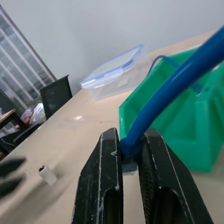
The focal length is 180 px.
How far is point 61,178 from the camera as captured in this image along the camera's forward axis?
12.87 inches

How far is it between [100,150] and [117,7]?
0.868 m

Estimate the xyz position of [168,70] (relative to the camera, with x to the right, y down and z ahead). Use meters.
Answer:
(0.091, -0.066, 0.297)

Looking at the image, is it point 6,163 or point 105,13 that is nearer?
point 6,163

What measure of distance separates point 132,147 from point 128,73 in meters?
0.384

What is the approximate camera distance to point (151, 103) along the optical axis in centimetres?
6.1

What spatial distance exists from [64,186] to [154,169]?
0.281m

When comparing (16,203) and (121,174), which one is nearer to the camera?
(121,174)

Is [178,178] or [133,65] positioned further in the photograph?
[133,65]

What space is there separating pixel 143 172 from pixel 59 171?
31.6cm

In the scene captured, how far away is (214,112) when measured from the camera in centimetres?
18.0

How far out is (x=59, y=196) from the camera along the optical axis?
0.291 meters

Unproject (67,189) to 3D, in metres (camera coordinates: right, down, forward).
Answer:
(-0.072, 0.126, 0.294)

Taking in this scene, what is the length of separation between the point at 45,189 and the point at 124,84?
300 millimetres

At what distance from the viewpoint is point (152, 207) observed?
6.2cm

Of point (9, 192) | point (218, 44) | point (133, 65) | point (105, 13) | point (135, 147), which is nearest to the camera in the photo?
point (218, 44)

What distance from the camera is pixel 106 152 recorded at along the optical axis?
0.230ft

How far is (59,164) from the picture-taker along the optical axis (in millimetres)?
373

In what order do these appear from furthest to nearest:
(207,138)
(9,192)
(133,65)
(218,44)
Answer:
1. (133,65)
2. (9,192)
3. (207,138)
4. (218,44)

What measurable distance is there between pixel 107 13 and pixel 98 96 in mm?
479

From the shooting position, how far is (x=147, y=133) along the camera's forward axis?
7.9 cm

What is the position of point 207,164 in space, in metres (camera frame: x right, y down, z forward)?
(0.088, 0.049, 0.169)

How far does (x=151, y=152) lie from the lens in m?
0.069
